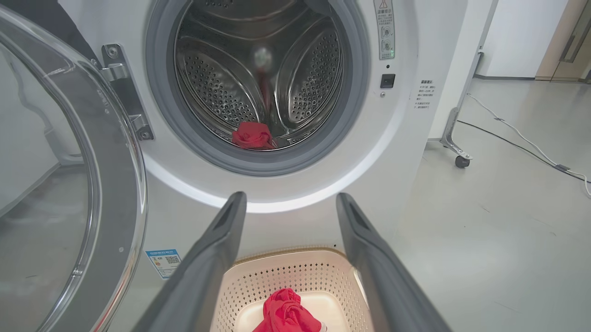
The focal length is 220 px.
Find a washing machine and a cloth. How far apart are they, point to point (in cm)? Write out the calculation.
Washing machine: pixel (136, 85), depth ≈ 31.0 cm
Cloth: pixel (251, 137), depth ≈ 44.4 cm
Offset across the image ≈ 14.7 cm
Depth offset = 44.4 - 31.0 = 13.4 cm
Distance = √(offset across the image² + depth offset²) = √(14.7² + 13.4²) = 19.9 cm
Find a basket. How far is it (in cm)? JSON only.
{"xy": [316, 272], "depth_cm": 49.3}
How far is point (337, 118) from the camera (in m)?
0.38
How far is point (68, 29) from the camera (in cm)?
21.1
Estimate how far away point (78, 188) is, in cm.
22.4
